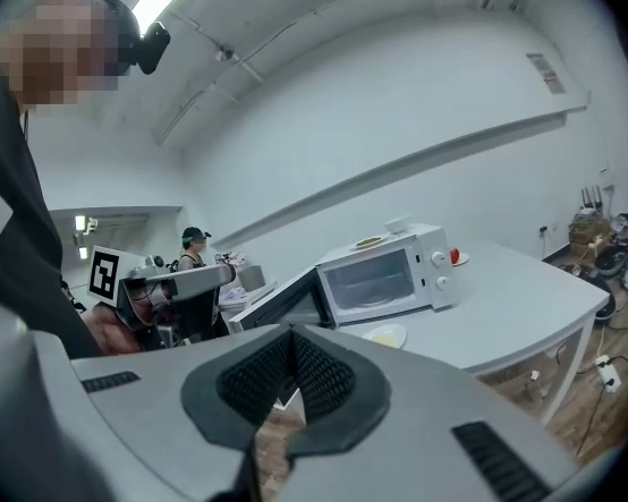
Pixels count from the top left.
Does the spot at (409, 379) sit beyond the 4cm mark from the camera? yep
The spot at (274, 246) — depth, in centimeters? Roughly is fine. Approximately 198cm.
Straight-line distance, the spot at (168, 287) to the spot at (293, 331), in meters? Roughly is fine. roughly 0.15m
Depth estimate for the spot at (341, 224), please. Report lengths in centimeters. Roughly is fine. It's 170cm away.
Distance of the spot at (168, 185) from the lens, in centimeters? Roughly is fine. About 180cm from the camera.
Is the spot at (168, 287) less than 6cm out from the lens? nope
